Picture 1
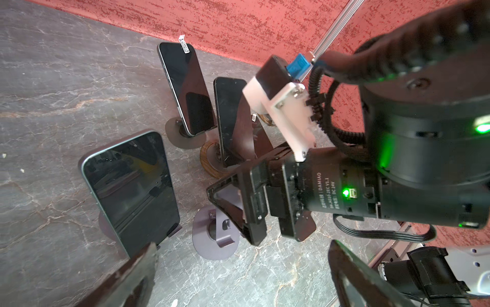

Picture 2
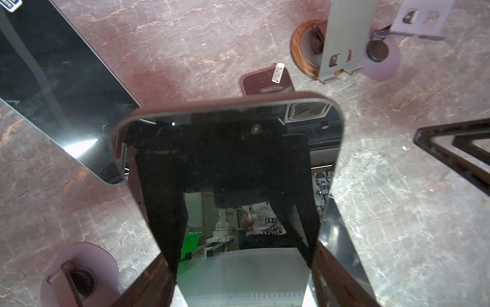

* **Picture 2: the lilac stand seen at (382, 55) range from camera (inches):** 10.6
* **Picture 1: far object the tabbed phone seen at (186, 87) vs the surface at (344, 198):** tabbed phone seen at (186, 87)
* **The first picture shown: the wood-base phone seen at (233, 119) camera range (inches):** 12.2
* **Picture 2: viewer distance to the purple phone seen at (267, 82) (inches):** 9.7
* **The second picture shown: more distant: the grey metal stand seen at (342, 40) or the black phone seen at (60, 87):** grey metal stand
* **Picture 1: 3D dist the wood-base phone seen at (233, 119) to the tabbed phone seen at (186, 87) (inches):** 3.8
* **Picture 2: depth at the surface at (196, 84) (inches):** 9.9
